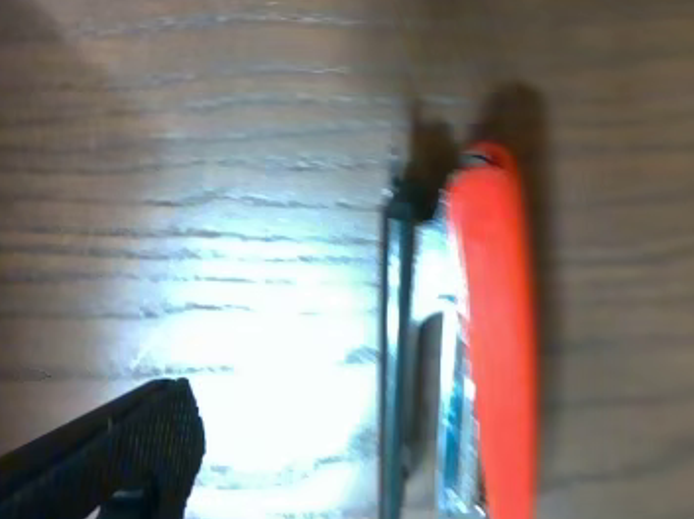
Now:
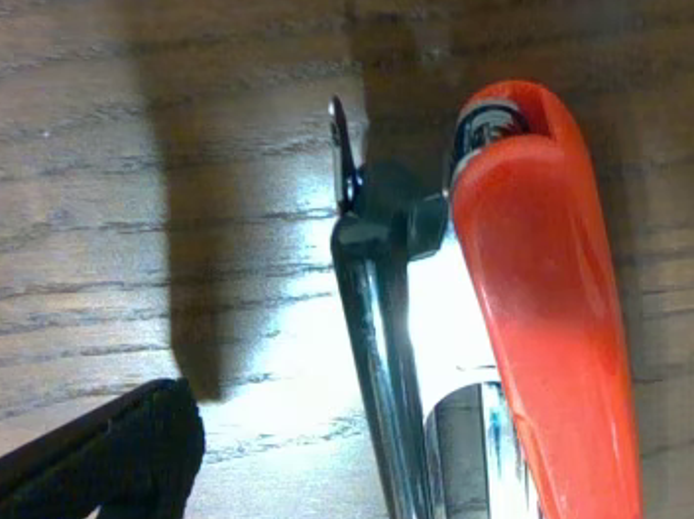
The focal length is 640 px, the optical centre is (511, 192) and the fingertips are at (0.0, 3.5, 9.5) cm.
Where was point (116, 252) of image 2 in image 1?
[246, 216]
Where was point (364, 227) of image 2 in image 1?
[398, 203]
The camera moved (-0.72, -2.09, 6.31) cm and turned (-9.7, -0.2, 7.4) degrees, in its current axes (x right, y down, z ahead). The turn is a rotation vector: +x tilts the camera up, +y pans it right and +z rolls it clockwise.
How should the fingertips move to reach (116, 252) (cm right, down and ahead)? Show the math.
Match in image 1: (246, 216)
Lens distortion: small
Corrected for the turn = (246, 216) rotated by (9.7, 0.2, -7.4) degrees = (246, 142)
Shift in x = 246 - 116 = 130 px
Pixels from centre = 246 - 511 = -265 px
Depth = (focal length * move right - pixels from centre * move ahead) / shift = (640 * (-0.72) - (-265) * 6.31) / 130 = (-460.8 - (-1672.15)) / 130 = 1211.35 / 130 = 9.3 cm
Right of the camera = (x - centre x) * depth / focal length = (116 - 511) * 9.3 / 640 = -5.7 cm
Down from the camera = (y - centre y) * depth / focal length = (252 - 192) * 9.3 / 640 = 0.9 cm
Offset = (right, down, depth) - fingertips = (-5.7, 0.9, 9.3) - (0.0, 3.5, 9.5) = (-5.7, -2.6, -0.2) cm
Between the fingers? no
